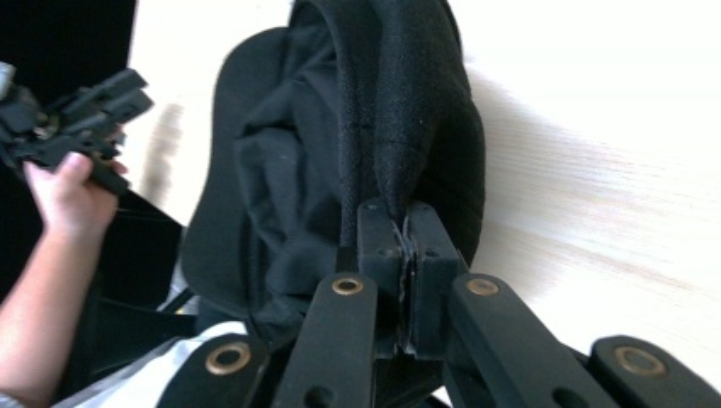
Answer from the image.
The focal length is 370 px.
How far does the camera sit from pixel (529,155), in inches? About 7 in.
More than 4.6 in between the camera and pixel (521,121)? Yes.
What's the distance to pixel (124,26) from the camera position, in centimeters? About 109 cm.
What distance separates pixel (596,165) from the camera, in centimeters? About 17 cm.
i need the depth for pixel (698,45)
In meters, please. About 0.15 m.
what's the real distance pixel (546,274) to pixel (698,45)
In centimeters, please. About 11 cm.
